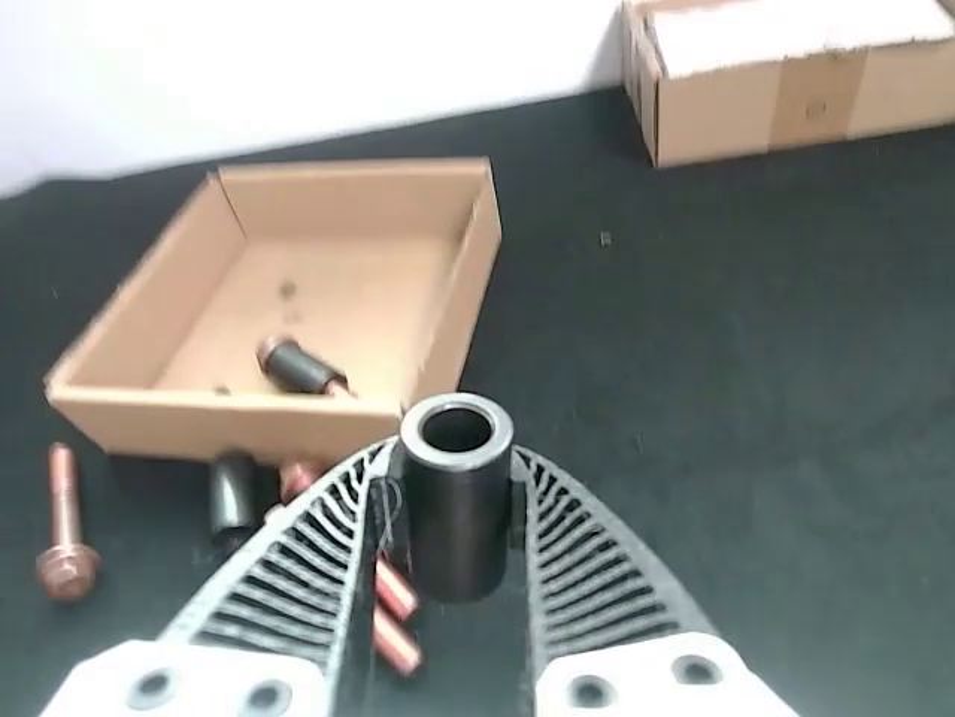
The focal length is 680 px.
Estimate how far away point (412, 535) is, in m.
0.123
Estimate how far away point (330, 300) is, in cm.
33.9
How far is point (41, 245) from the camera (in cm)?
44.2
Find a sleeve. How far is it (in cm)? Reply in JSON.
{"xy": [455, 516], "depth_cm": 11.5}
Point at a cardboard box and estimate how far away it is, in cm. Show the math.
Position in the image: (466, 286)
Edge pixels: (93, 320), (481, 307)
Apparent size = √((481 - 93)² + (320 - 307)²) = 388 px
Actual size ≈ 16.9 cm
Distance = focal length · actual size / apparent size = 680 · 16.9 / 388 = 29.6 cm
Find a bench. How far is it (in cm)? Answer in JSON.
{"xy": [776, 375], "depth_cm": 26.4}
